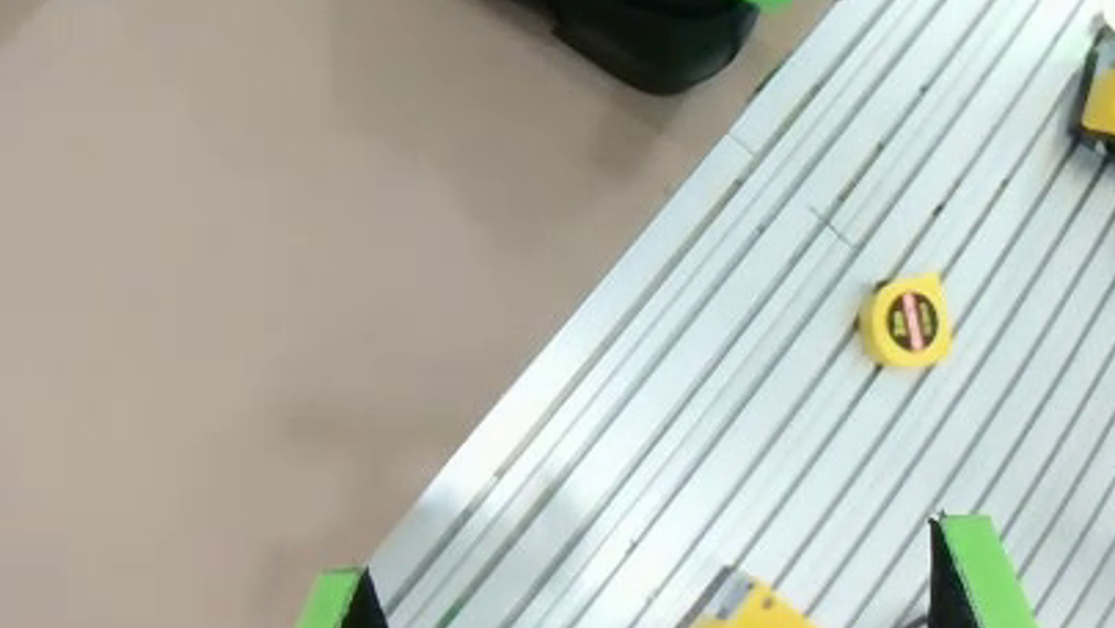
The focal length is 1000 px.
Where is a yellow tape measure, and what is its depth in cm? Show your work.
Location: (907, 323)
Edges: (895, 280), (910, 370)
Span in pixels = √((910 - 895)² + (370 - 280)²) = 91 px
Actual span ≈ 5.9 cm
Distance = focal length × actual span / span in pixels = 1000 × 5.9 / 91 = 64.8 cm
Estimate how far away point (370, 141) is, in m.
0.446
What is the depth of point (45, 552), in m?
0.384
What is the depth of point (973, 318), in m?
0.676
